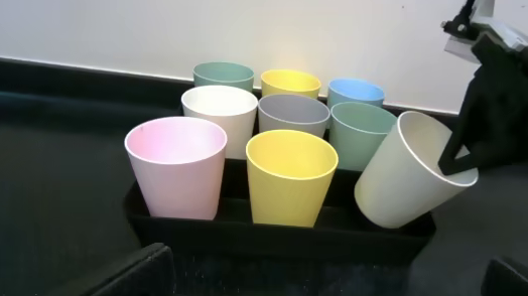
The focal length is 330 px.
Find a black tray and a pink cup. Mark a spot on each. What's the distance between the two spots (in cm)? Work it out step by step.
Black tray: at (288, 239), depth ≈ 26.6 cm
Pink cup: at (177, 164), depth ≈ 23.4 cm
Difference across the image ≈ 9.8 cm
Depth difference = 26.6 - 23.4 = 3.2 cm
Total distance = sqrt(difference across the image^2 + depth difference^2) = sqrt(9.8^2 + 3.2^2) = 10.3 cm
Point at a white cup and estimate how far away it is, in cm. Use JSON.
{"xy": [405, 174], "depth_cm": 24.6}
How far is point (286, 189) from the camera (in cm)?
24.1
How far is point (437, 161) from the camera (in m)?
0.27
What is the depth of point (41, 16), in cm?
42.7
